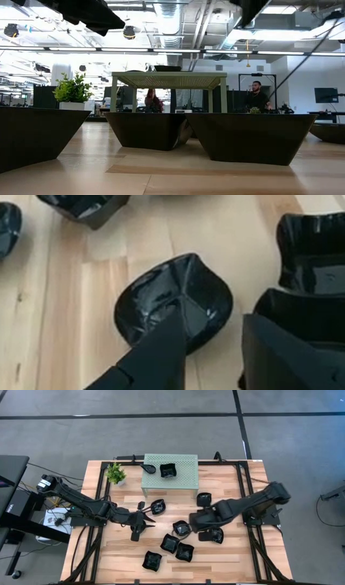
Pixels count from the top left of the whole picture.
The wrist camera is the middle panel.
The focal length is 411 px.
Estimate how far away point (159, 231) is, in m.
0.413
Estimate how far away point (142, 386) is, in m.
0.067
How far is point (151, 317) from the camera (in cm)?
31.4
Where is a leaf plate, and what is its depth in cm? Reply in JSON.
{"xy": [177, 300], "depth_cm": 32.4}
